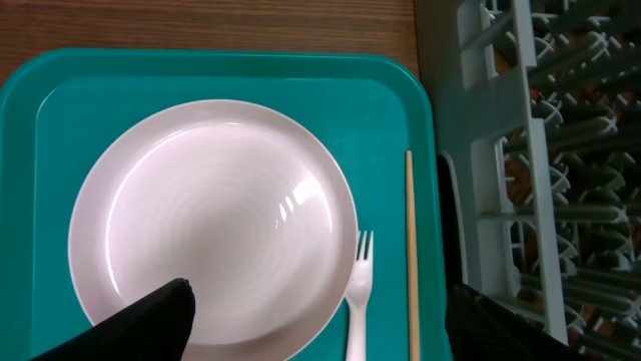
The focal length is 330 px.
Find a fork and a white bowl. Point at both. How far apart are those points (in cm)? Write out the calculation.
Fork: at (359, 286), depth ≈ 24.0 cm
White bowl: at (214, 202), depth ≈ 23.3 cm
Gap in the image plane ≈ 12.1 cm
Depth gap = 24.0 − 23.3 = 0.7 cm
Straight-line distance = √(gap in the image plane² + depth gap²) = √(12.1² + 0.7²) = 12.1 cm
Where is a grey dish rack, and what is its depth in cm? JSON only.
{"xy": [531, 63], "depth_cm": 17.5}
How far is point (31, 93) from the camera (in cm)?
21.7
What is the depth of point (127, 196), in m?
0.222
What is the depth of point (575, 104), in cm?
27.6
